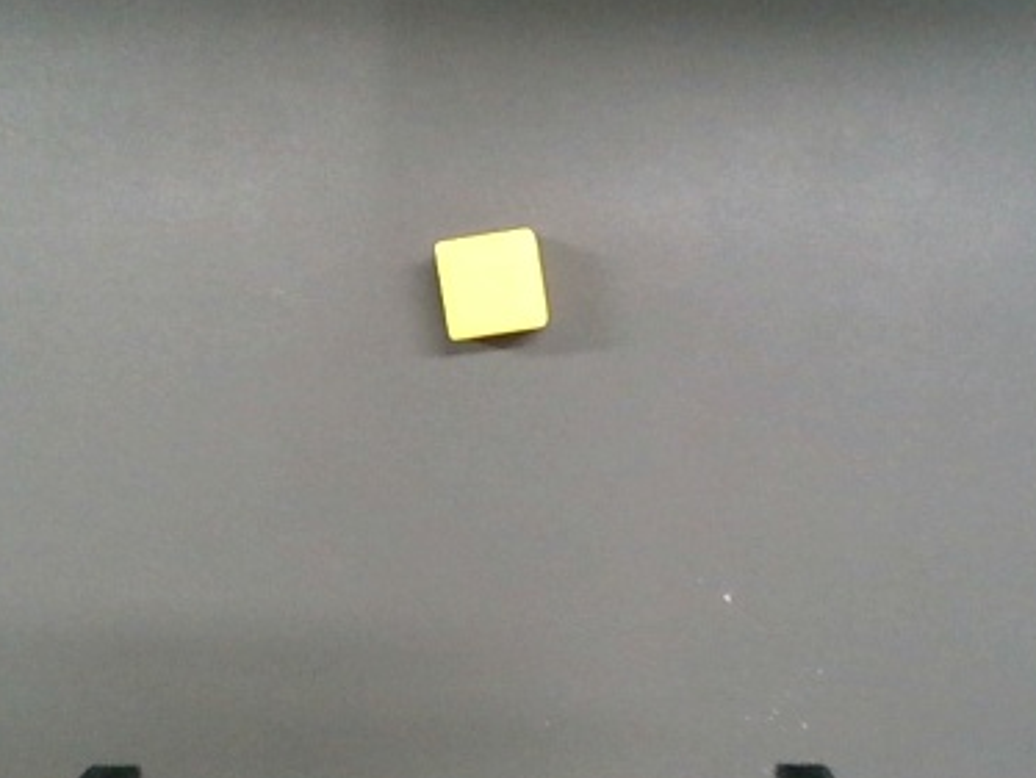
camera range to the yellow block (metres): 0.54
width of the yellow block in scene (metres): 0.05
